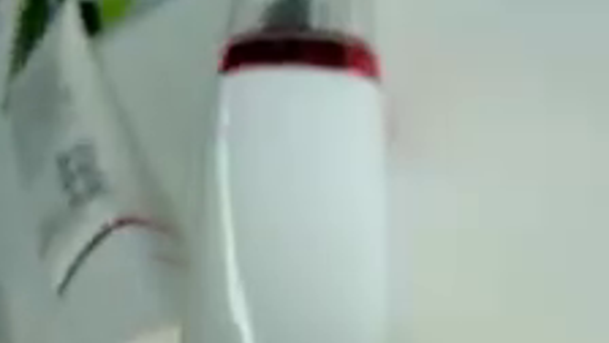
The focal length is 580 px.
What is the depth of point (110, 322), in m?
0.14
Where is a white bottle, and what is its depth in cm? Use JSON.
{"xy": [292, 317], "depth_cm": 9.4}
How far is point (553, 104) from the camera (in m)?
0.13
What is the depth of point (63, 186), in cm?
17.4
